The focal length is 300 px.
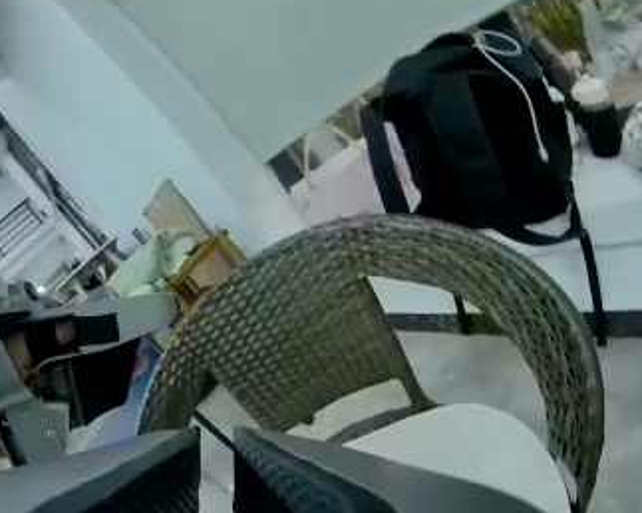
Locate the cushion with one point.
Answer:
[464, 442]

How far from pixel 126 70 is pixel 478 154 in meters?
1.151

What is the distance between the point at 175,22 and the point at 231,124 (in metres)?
0.435

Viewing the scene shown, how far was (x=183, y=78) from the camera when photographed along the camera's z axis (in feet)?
3.335

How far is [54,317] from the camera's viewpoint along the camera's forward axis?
13.1cm

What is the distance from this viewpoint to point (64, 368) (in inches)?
5.42

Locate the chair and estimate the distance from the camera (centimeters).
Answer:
(454, 281), 33.9 centimeters

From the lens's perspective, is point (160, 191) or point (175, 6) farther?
point (160, 191)

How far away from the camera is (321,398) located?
45.8 cm

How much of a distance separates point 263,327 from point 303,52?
76.8 centimetres

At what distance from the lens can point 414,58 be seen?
50.3 centimetres

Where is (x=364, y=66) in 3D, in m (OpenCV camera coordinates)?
(0.137, -0.485, 0.750)

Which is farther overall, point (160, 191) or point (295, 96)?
point (160, 191)

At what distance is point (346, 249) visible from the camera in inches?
15.84

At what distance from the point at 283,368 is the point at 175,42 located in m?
1.185

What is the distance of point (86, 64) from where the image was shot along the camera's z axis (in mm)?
902

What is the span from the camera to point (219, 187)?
3.580 feet

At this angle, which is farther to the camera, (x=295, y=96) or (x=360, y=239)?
(x=295, y=96)

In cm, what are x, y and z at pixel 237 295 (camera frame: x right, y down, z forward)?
(-12.1, 5.7, 43.0)
